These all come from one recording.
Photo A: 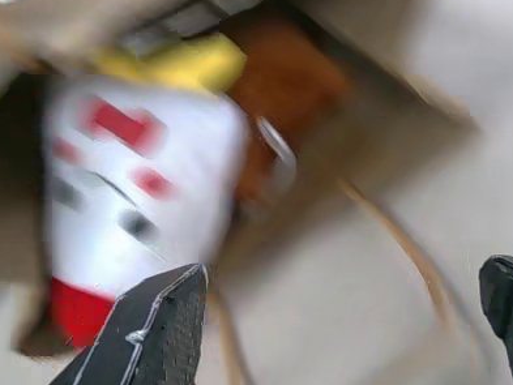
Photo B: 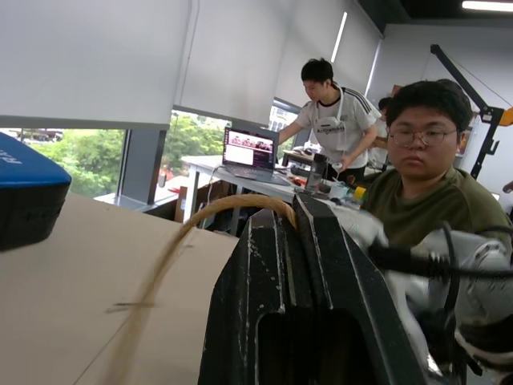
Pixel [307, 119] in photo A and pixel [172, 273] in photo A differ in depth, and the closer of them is pixel [172, 273] in photo A.
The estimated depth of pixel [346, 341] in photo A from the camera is 15.9 centimetres.
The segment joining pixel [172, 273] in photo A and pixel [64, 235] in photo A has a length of 10.3 centimetres.
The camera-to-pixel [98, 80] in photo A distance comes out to 17.7 centimetres.
